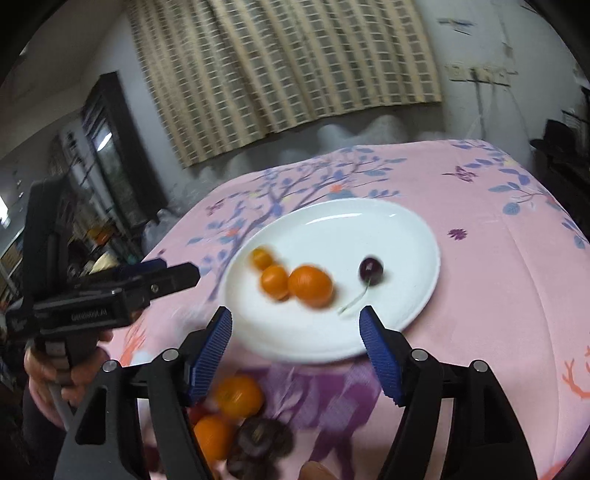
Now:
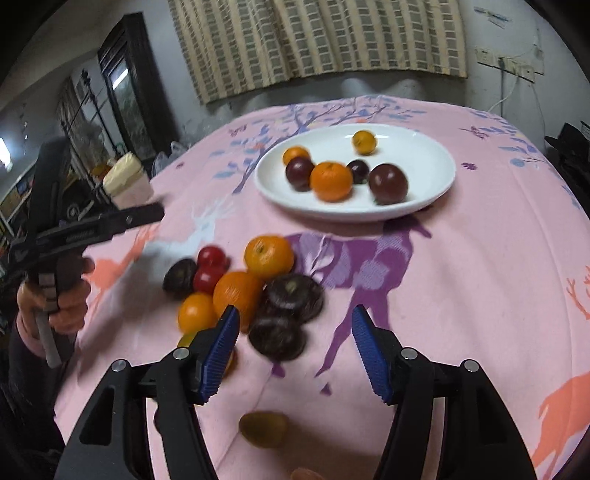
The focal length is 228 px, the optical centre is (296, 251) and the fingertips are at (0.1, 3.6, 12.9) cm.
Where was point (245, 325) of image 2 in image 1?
[223, 462]
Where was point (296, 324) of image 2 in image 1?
[264, 465]
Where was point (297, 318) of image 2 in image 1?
[264, 462]
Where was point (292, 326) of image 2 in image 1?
[261, 468]
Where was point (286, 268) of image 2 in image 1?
[254, 413]
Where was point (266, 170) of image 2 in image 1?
[236, 276]
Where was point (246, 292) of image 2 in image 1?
[217, 441]
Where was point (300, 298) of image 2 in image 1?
[266, 445]
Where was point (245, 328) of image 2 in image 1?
[224, 462]
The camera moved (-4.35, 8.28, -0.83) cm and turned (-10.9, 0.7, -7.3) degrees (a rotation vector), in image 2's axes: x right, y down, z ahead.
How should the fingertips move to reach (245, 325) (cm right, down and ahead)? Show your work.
Same point in image 1: (223, 462)
Lens distortion: too large to triangulate
Depth by eye ≈ 15.1 cm
Right of the camera ≈ -3.6 cm
Down from the camera ≈ 5.2 cm
From the fingertips = (right, down, depth) − fingertips = (-3.6, 5.2, 15.1) − (0.1, 3.6, 12.9) = (-3.7, 1.6, 2.2) cm
Between the fingers? no
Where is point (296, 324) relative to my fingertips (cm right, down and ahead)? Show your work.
Same point in image 1: (264, 465)
Lens distortion: too large to triangulate
Depth by eye ≈ 14.2 cm
Right of the camera ≈ 0.0 cm
Down from the camera ≈ 4.7 cm
From the fingertips = (right, down, depth) − fingertips = (0.0, 4.7, 14.2) − (0.1, 3.6, 12.9) = (-0.1, 1.1, 1.3) cm
Between the fingers? maybe
